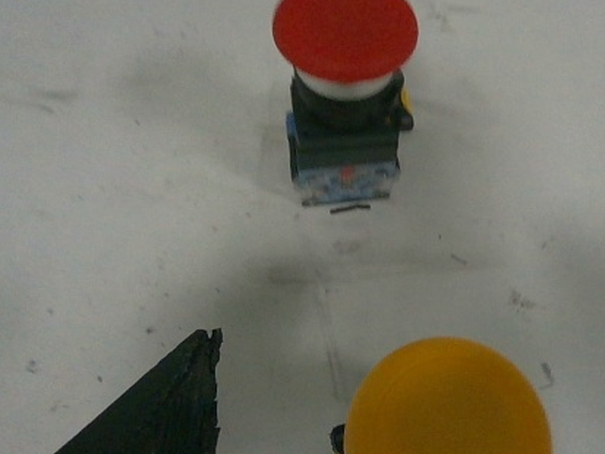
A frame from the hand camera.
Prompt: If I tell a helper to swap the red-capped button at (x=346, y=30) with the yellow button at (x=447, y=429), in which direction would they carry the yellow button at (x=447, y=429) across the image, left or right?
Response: Left

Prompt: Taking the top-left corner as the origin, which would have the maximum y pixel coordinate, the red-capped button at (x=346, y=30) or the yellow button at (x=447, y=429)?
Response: The yellow button

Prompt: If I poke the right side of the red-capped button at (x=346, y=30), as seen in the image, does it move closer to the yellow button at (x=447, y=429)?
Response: No

